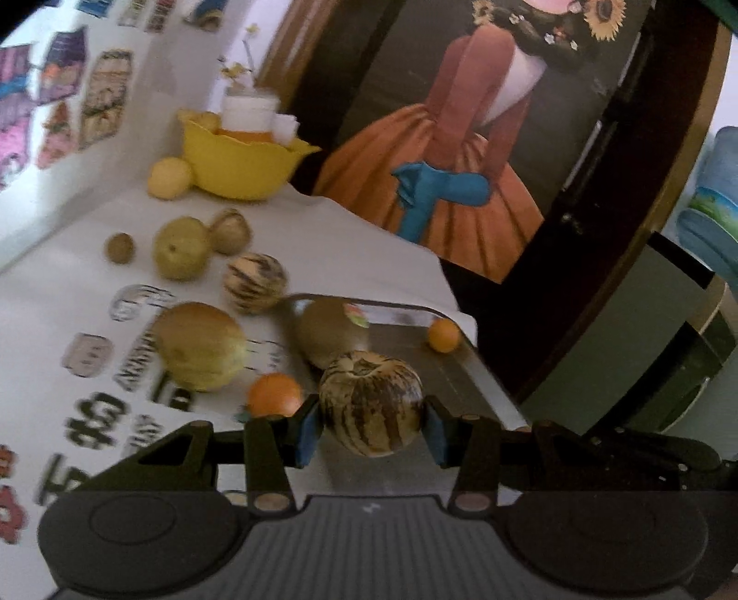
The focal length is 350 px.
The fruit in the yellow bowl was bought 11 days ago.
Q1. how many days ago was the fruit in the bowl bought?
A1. It was bought 11 days ago.

Q2. depth of the sticker at (356, 315)
A2. About 252 mm.

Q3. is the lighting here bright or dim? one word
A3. Dim

Q4. In terms of distance to the camera, which is greater: the striped melon at (371, 402) or the spot at (647, 282)?
A4. Farther: the spot at (647, 282)

Q5. If I'm looking through this camera, how far away is the big yellow-green pear at (199, 353)?
A5. 168 mm or so.

Q6. How far is the spot at (447, 47) from where the picture was taken?
A6. That's 585 mm.

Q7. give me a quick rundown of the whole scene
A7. A black gripper with blue pads is at a striped round fruit or gourd, over a table with a printed white cover. More round fruits are scattered on the table and in a grey tray, with a yellow bowl further back. Behind the table is a large painting of a figure in an orange skirt, and small colourful pictures are on the wall to the left.

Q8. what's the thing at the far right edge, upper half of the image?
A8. It looks like a blue, translucent plastic water bottle.

